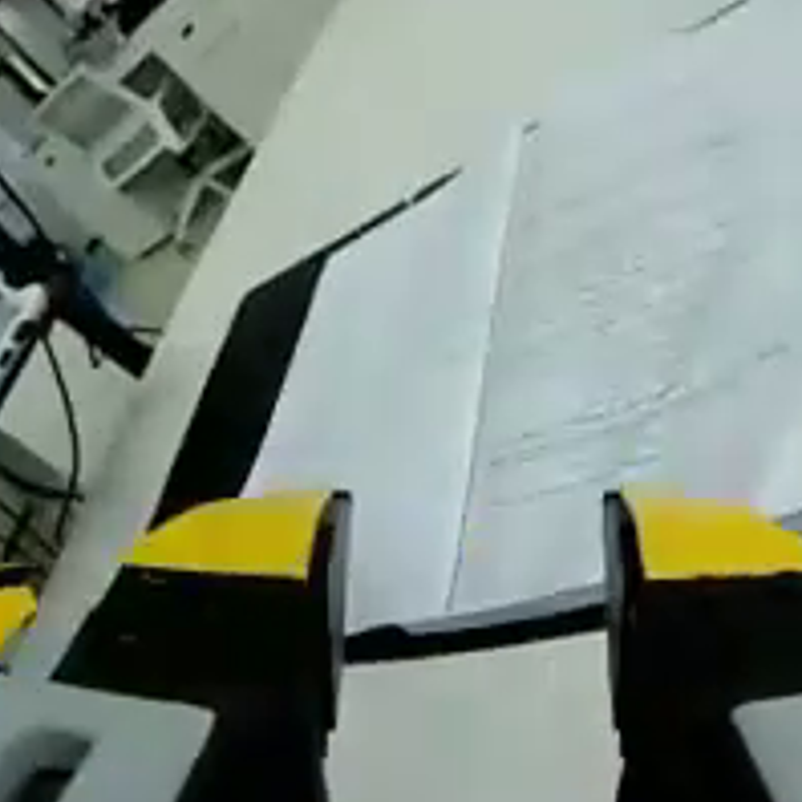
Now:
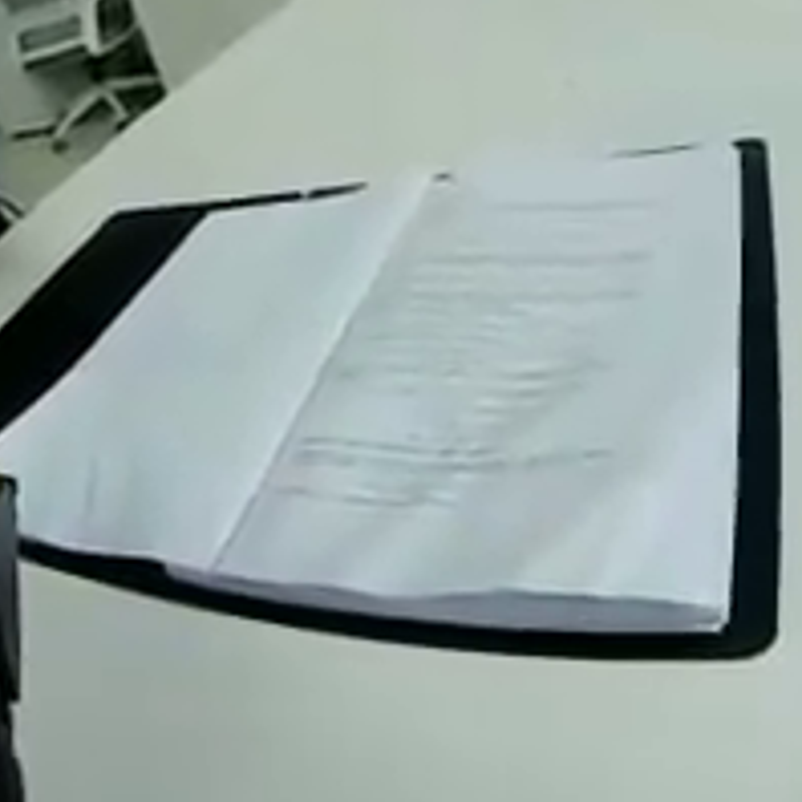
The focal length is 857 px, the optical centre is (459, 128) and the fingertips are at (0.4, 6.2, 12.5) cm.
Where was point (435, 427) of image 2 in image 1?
[611, 384]
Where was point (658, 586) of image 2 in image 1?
out of view
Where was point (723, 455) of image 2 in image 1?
out of view
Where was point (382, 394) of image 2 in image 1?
[550, 371]
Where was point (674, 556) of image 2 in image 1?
out of view
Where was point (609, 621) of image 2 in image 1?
out of view
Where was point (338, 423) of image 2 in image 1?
[518, 417]
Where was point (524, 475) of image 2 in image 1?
[717, 400]
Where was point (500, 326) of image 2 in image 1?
[637, 254]
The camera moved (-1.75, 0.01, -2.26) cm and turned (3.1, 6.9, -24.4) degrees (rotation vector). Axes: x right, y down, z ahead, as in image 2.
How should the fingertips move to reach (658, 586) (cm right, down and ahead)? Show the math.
Match in image 1: out of view, so can't triangulate
Depth ≈ 22.9 cm
Right of the camera ≈ 6.0 cm
Down from the camera ≈ 13.9 cm
Offset = (right, down, depth) - fingertips = (6.0, 13.9, 22.9) - (0.4, 6.2, 12.5) = (5.6, 7.7, 10.4) cm
Would the fingertips close on that exact spot? no
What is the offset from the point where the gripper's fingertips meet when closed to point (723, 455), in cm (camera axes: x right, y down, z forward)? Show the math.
Match in image 1: out of view, so can't triangulate
Depth ≈ 27.1 cm
Right of the camera ≈ 9.1 cm
Down from the camera ≈ 11.3 cm
Offset = (right, down, depth) - fingertips = (9.1, 11.3, 27.1) - (0.4, 6.2, 12.5) = (8.7, 5.1, 14.6) cm
Would the fingertips close on that exact spot? no
